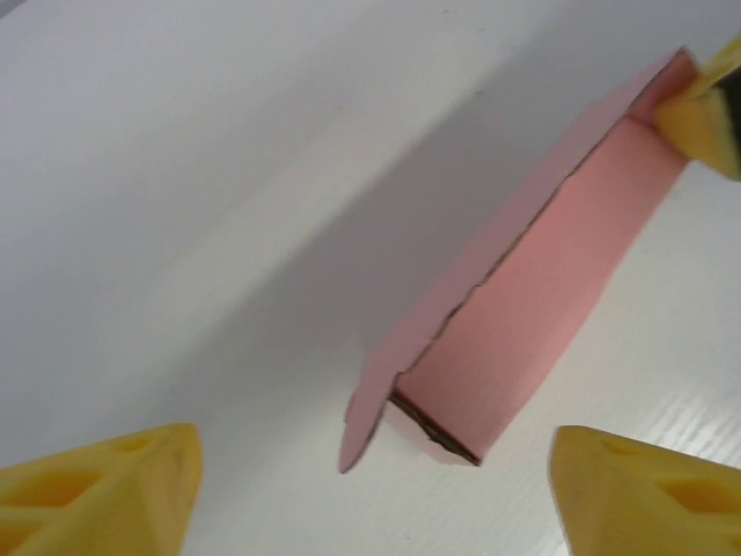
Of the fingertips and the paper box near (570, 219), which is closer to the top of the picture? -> the paper box near (570, 219)
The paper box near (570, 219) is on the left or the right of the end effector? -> right
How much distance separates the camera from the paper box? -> 161 mm
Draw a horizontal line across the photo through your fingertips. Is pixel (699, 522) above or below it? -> below
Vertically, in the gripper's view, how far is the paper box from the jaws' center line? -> 20 mm up
